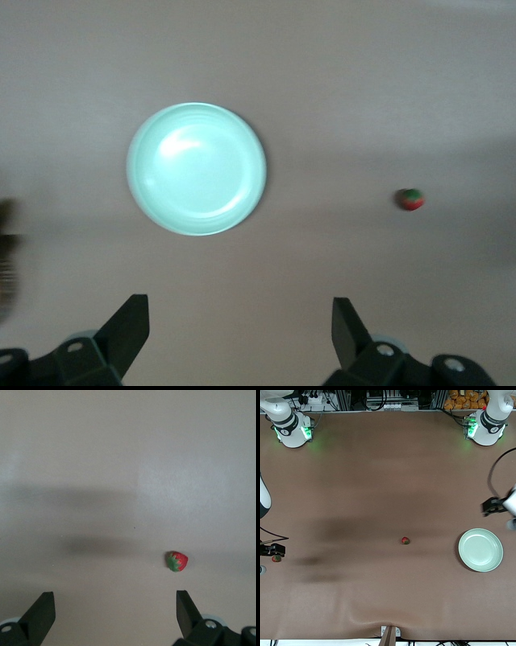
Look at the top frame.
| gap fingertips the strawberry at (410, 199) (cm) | 41 |
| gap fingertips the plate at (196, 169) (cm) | 35 |
